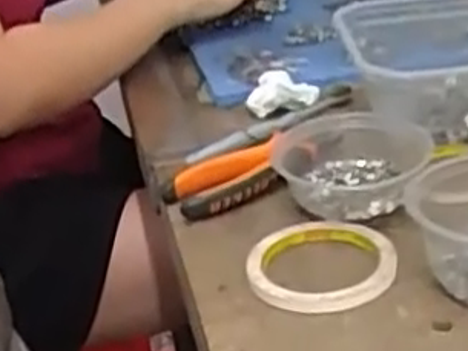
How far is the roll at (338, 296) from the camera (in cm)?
64.1
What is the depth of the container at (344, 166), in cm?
70.7
